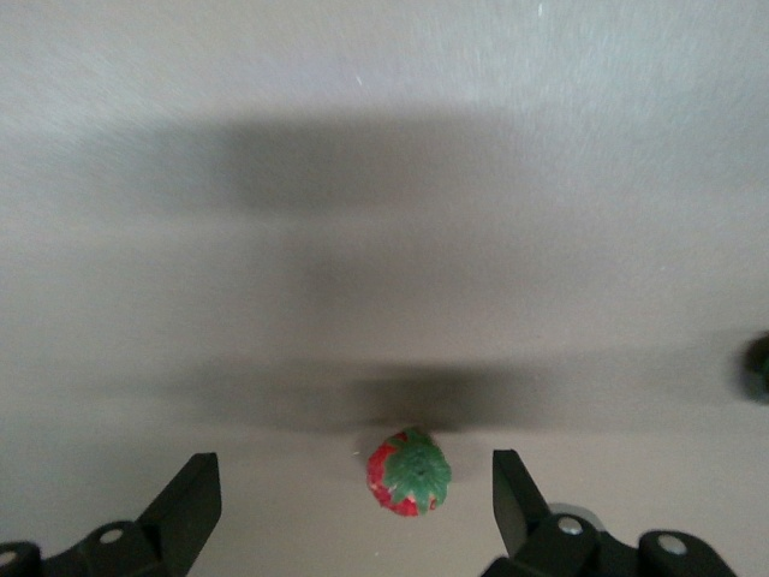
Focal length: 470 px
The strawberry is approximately 3.0 centimeters in width.
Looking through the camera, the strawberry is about 17.4 centimeters away.
